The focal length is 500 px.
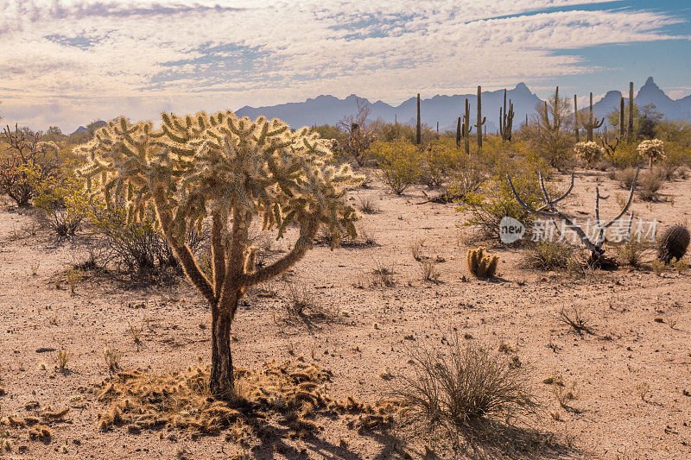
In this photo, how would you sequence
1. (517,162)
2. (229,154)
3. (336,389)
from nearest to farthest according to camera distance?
1. (229,154)
2. (336,389)
3. (517,162)

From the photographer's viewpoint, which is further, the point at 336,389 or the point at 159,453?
the point at 336,389

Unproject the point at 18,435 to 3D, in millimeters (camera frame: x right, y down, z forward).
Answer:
(-2689, 1691, 4125)

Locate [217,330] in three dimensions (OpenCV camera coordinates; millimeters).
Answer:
(-1212, 947, 4738)

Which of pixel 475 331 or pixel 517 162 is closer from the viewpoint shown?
pixel 475 331

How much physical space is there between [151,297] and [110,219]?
2212 millimetres

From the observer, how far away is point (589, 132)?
112ft

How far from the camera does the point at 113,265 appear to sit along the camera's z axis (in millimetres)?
9367

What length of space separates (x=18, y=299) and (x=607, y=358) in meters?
8.18

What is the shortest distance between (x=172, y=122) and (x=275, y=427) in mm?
2758

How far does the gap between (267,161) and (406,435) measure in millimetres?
2556

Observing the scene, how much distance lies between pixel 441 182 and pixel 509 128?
57.6ft

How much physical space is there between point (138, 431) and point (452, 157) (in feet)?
58.7

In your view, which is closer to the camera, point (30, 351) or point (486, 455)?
point (486, 455)

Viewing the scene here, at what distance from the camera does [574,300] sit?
24.8ft

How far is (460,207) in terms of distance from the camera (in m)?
11.5

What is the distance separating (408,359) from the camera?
580cm

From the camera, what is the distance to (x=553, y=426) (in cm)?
438

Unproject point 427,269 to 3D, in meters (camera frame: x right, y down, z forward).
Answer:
(1.44, 0.70, 8.85)

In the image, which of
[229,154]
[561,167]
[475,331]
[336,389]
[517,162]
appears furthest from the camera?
[561,167]

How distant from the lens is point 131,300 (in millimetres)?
7695

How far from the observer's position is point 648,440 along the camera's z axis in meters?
4.16

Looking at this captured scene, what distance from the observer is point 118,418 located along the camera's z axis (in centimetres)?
435
